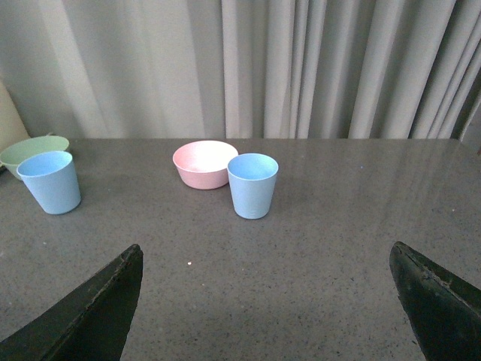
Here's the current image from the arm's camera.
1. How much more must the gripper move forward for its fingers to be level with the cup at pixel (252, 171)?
I'd say 35.5 cm.
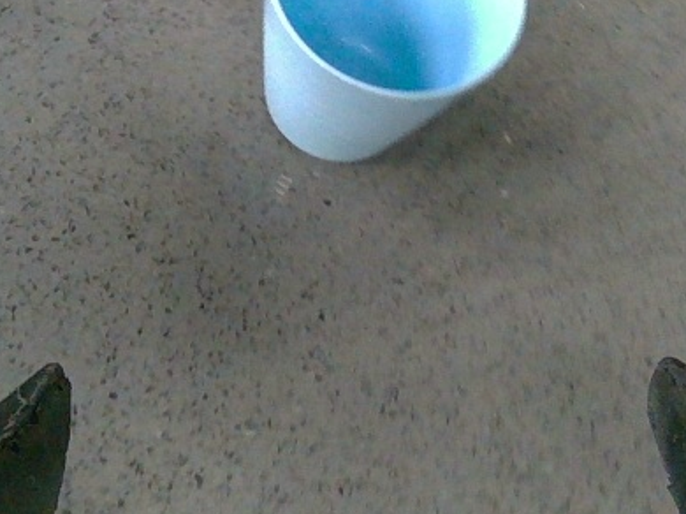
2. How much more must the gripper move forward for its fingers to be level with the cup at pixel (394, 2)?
I'd say 17.8 cm.
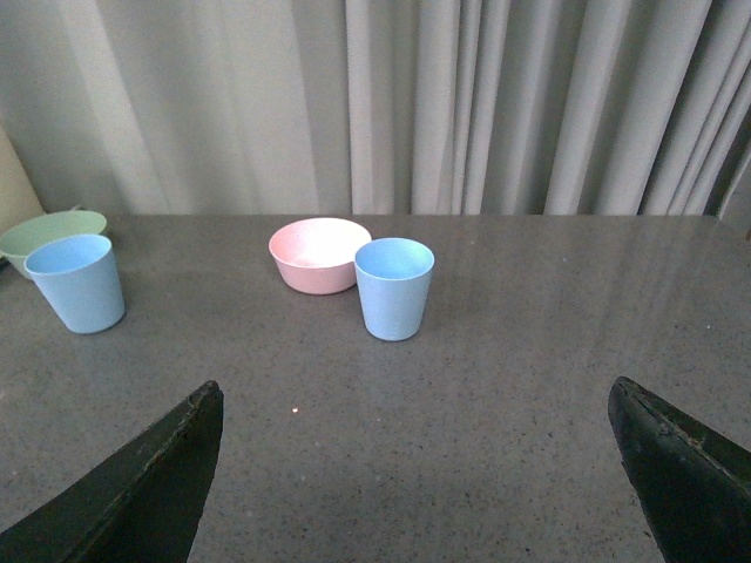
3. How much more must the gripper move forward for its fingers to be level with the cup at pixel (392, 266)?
I'd say 35.4 cm.
